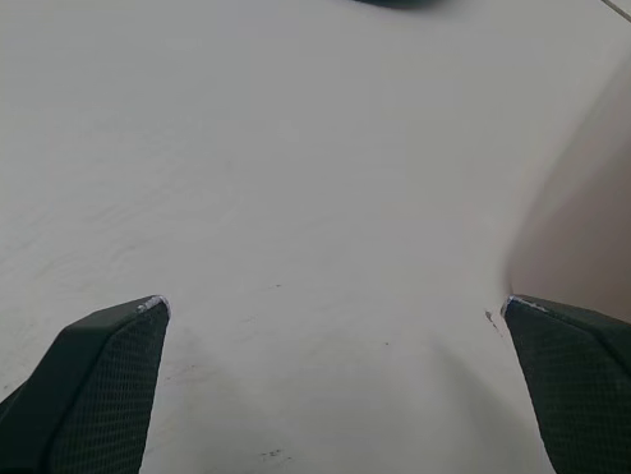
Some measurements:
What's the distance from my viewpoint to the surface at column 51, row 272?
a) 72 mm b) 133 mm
b

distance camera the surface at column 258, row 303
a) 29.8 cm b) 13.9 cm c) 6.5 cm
b

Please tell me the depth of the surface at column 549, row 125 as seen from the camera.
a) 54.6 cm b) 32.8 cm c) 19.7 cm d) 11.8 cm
c

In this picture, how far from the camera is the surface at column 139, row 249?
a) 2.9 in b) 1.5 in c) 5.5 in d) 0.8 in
c

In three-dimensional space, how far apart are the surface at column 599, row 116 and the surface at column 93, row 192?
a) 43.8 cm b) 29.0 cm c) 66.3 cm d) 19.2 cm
d

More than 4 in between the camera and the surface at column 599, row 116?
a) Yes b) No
a

